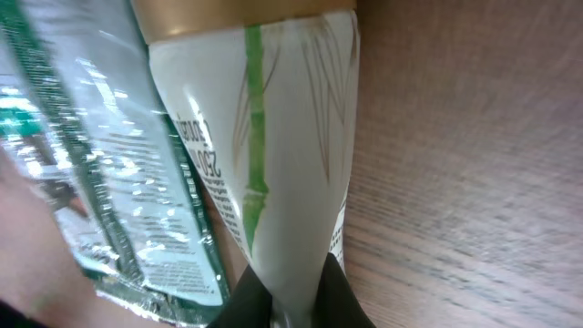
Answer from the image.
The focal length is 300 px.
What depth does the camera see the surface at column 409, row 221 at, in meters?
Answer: 0.114 meters
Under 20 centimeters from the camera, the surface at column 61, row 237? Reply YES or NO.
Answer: NO
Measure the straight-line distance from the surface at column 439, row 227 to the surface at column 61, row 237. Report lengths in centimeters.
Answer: 27.4 centimeters
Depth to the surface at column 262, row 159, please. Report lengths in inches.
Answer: 2.8 inches
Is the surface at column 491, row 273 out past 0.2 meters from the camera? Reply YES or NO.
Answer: NO
